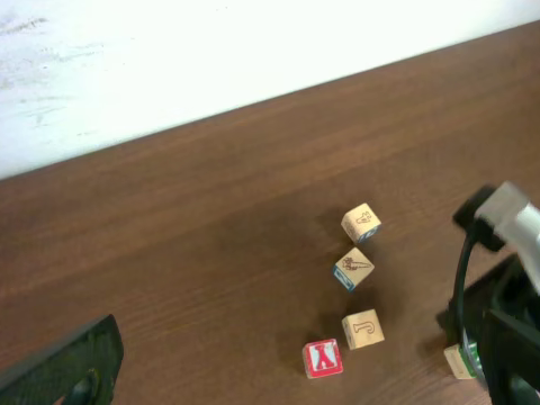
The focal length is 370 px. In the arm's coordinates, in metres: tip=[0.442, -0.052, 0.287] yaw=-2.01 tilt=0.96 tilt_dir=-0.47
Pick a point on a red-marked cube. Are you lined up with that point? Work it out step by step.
Red-marked cube: pixel (322, 359)
Going straight down, the gripper lands at: (283, 384)
Error right in the picture ≈ 0.035 m
Error up in the picture ≈ 0.021 m
Picture right, in the arm's axes = (cos(yaw), sin(yaw)) = (cos(-2.01), sin(-2.01)) = (-0.425, -0.905)
Picture up, in the arm's axes = (-sin(yaw), cos(yaw)) = (0.905, -0.425)
Move = error right × picture right + error up × picture up = 0.035 × (-0.425, -0.905) + 0.021 × (0.905, -0.425) = (0.004, -0.041) m
New position = tip + move = (0.442, -0.052) + (0.004, -0.041) = (0.446, -0.093) m
Length of the move = √(0.004² + (-0.041)²) = 0.041 m
Lined up (within 0.02 m)? 0.041 ≥ 0.02, so no
